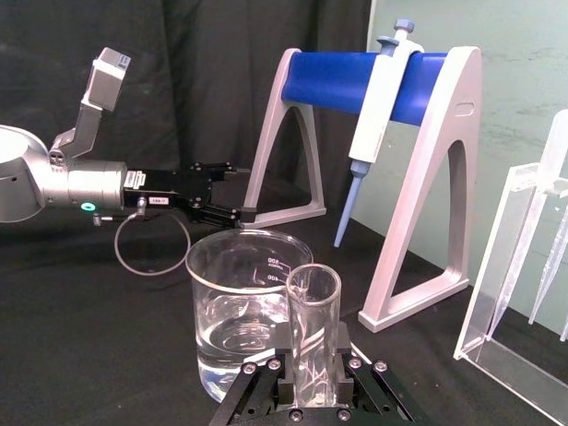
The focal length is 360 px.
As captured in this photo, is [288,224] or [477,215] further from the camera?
[477,215]

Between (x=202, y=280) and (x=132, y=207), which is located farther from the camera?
(x=132, y=207)

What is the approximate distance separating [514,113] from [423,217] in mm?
310

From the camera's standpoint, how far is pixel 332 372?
5.33 inches

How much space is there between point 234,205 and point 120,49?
0.395 meters

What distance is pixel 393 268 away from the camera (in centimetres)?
35.9

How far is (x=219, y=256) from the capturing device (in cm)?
30.7

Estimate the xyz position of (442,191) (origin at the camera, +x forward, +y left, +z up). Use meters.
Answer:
(0.828, -0.362, 0.049)

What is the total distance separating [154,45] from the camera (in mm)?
750

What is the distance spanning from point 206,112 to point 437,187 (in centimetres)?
57.1

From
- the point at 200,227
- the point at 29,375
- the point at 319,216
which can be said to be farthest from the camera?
the point at 319,216

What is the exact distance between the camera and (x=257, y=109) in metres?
0.909

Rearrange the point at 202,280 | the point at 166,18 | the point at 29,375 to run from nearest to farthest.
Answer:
the point at 202,280 < the point at 29,375 < the point at 166,18

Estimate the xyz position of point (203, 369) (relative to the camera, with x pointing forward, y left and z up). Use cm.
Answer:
(29.1, 6.5, -12.6)

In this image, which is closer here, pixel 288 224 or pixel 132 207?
pixel 132 207

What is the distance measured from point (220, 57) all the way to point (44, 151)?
51.7 cm

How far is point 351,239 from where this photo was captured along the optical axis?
0.590 meters

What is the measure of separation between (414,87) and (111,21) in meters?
0.633

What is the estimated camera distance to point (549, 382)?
1.045ft

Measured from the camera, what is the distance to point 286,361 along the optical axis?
137mm

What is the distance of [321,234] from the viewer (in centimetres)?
59.9

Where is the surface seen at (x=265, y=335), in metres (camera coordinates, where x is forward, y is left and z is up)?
(0.248, 0.013, -0.084)

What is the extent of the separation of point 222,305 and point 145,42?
692 millimetres
